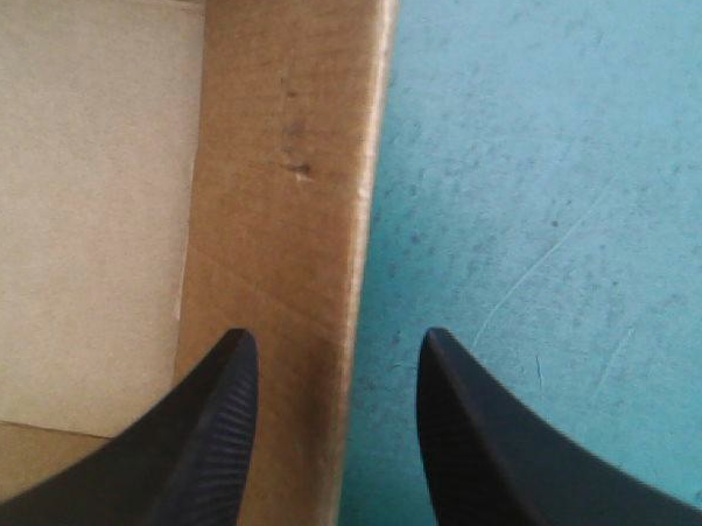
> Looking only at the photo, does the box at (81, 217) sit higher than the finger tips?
yep
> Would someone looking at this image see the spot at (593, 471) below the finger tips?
yep
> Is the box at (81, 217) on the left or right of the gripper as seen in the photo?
left
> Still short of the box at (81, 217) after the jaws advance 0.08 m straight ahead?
yep
